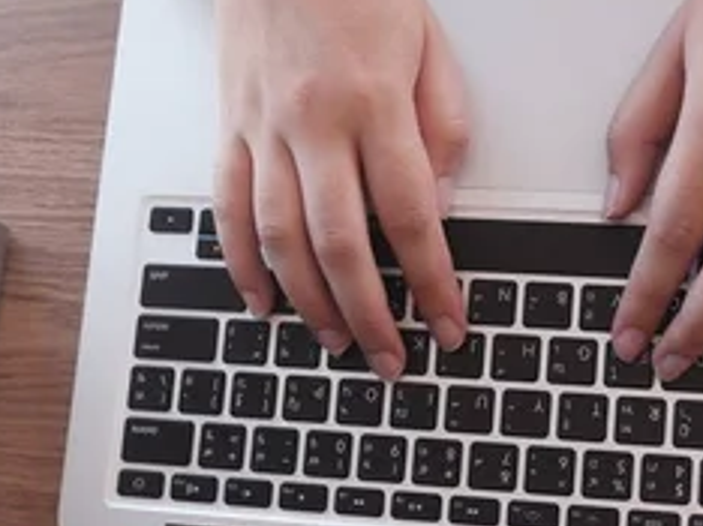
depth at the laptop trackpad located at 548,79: 56.9 cm
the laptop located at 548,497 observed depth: 53.3 cm
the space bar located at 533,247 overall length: 9.0 cm
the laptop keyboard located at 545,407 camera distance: 53.8 cm
